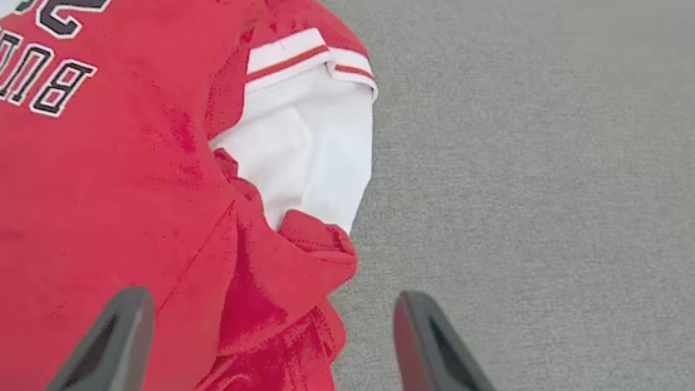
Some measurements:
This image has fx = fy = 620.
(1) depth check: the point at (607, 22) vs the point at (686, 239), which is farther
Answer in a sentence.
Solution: Between the point at (607, 22) and the point at (686, 239), the more distant from the lens is the point at (607, 22).
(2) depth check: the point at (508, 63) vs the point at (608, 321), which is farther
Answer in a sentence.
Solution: Between the point at (508, 63) and the point at (608, 321), the more distant from the lens is the point at (508, 63).
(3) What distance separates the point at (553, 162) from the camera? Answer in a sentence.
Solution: The point at (553, 162) has a depth from the camera of 41.4 cm.
